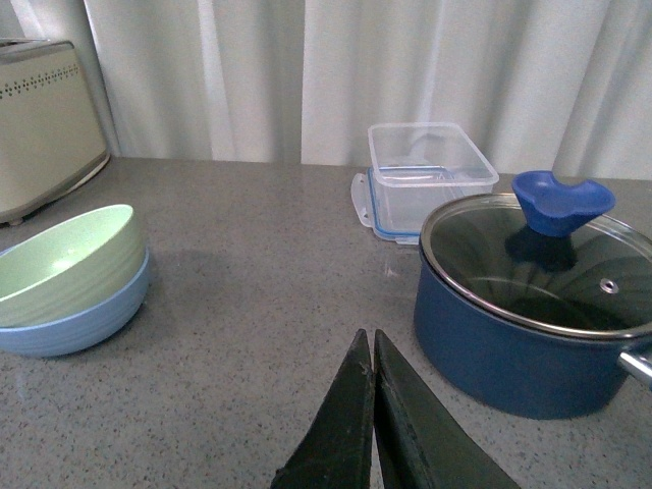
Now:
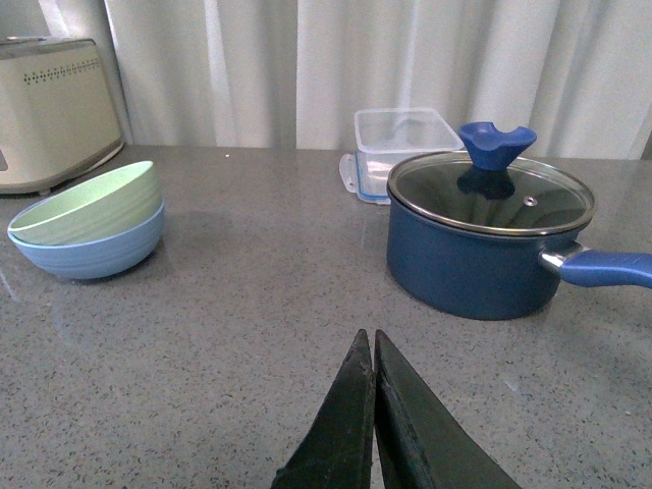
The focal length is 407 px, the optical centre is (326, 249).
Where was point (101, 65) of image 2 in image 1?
[81, 71]
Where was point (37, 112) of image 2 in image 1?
[3, 133]
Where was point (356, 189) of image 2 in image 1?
[371, 223]
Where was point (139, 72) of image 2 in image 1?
[125, 79]
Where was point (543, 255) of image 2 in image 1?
[624, 355]
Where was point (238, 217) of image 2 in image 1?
[237, 258]
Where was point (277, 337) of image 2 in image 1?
[286, 446]
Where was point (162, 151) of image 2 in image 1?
[152, 165]
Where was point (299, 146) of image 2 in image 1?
[304, 161]
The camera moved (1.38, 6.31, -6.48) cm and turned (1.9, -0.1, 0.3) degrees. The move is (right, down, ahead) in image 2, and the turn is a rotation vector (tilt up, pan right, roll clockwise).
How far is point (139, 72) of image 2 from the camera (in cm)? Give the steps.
Match in image 1: (125, 79)
Lens distortion: small
Corrected for the turn = (125, 79) rotated by (-1.9, 0.1, -0.3) degrees = (128, 96)
Parallax in y = 96 - 72 = 24 px
Pixels from centre = 96 - 249 = -153 px
Depth = (focal length · move down - pixels from centre · move ahead) / parallax = (407 · 6.31 - (-153) · (-6.48)) / 24 = (2568.17 - 991.44) / 24 = 1576.73 / 24 = 65.7 cm
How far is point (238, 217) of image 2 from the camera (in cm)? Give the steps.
Match in image 1: (237, 258)
Lens distortion: small
Corrected for the turn = (237, 258) rotated by (-1.9, 0.1, -0.3) degrees = (238, 272)
Parallax in y = 272 - 217 = 55 px
Pixels from centre = 272 - 249 = 23 px
Depth = (focal length · move down - pixels from centre · move ahead) / parallax = (407 · 6.31 - 23 · (-6.48)) / 55 = (2568.17 - (-149.04)) / 55 = 2717.21 / 55 = 49.4 cm
